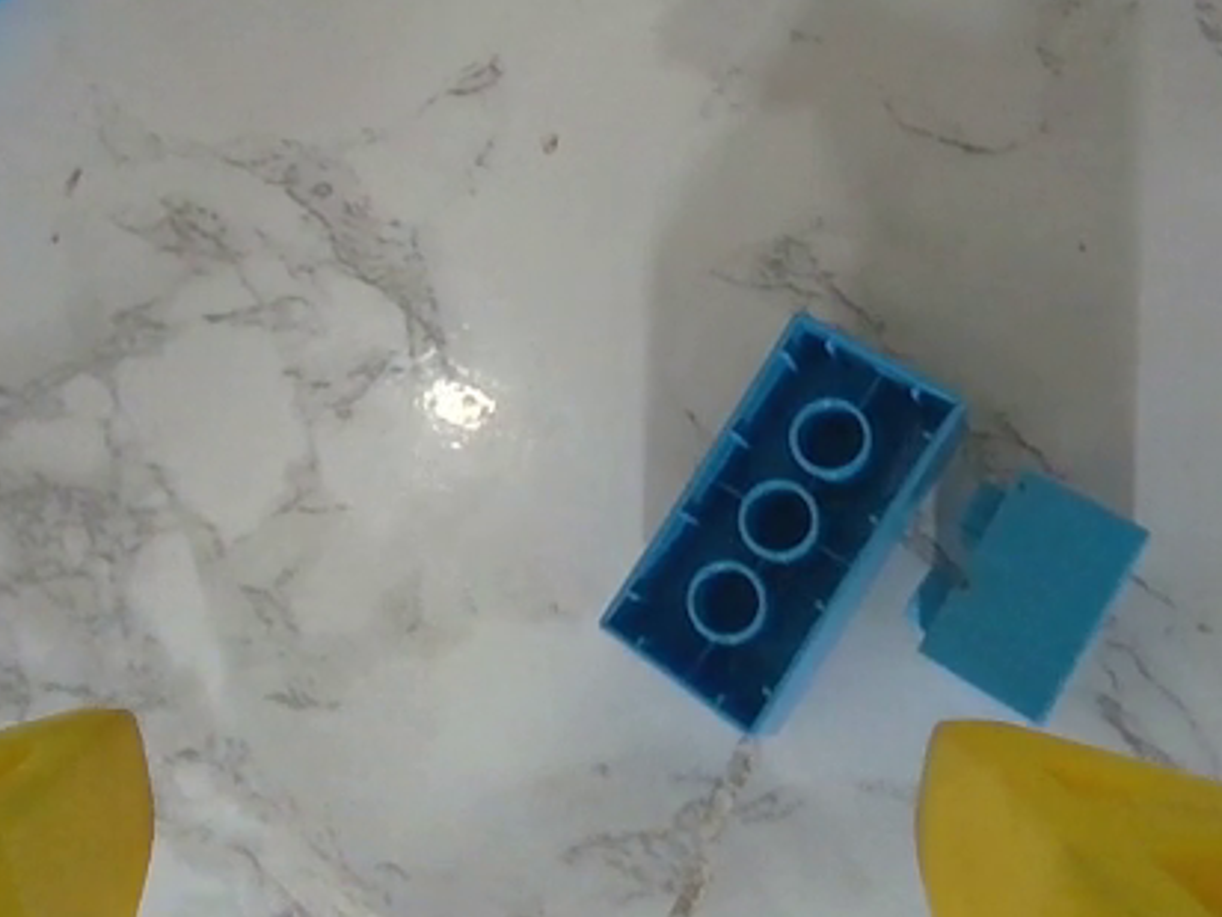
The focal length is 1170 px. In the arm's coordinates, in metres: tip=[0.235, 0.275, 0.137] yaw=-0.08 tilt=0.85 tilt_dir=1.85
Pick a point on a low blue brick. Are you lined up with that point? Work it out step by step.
Low blue brick: at (1045, 562)
Where the gripper would land if it went straight down: (806, 767)
Gap right in the image ≈ 0.041 m
Gap up in the image ≈ 0.028 m
Image right, in the arm's axes = (cos(yaw), sin(yaw)) = (cos(-0.08), sin(-0.08)) = (0.997, -0.080)
Image up, in the arm's axes = (-sin(yaw), cos(yaw)) = (0.080, 0.997)
Move = gap right × image right + gap up × image up = 0.041 × (0.997, -0.080) + 0.028 × (0.080, 0.997) = (0.043, 0.025) m
Target = tip + move = (0.235, 0.275) + (0.043, 0.025) = (0.278, 0.300) m
Distance to move = √(0.043² + 0.025²) = 0.050 m
Lined up (within 0.02 m)? 0.050 ≥ 0.02, so no
